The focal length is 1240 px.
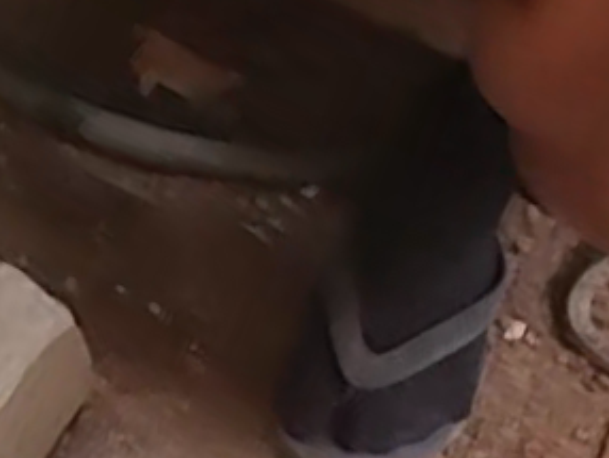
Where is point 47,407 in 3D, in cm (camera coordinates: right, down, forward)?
(-12.9, 9.0, 61.4)

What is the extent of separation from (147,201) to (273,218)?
0.077 meters

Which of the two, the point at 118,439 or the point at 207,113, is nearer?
the point at 118,439

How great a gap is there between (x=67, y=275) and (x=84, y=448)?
10.6cm

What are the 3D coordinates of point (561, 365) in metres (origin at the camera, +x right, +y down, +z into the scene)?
(0.148, 0.079, 0.724)

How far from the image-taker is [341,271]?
2.162ft

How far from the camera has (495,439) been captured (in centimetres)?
69.3

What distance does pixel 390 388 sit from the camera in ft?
2.158

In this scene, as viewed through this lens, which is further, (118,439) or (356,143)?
(356,143)

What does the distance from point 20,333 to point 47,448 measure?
4.14 inches

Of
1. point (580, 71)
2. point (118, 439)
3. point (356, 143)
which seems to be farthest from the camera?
point (356, 143)

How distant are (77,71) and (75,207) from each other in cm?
16.1

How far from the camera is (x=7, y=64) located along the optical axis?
0.808m

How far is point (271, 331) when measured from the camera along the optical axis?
70.2 cm

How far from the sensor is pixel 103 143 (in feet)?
2.496

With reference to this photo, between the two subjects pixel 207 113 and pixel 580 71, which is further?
pixel 207 113

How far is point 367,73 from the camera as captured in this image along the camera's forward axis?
79.2cm

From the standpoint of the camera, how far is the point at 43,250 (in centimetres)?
71.0

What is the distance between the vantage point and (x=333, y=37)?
80.8cm

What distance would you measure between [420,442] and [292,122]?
0.715 feet

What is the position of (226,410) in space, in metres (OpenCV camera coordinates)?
(-0.042, 0.099, 0.673)

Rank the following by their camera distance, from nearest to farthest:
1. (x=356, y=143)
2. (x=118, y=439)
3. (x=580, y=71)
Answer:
(x=580, y=71) → (x=118, y=439) → (x=356, y=143)

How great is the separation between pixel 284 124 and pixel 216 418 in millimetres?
199
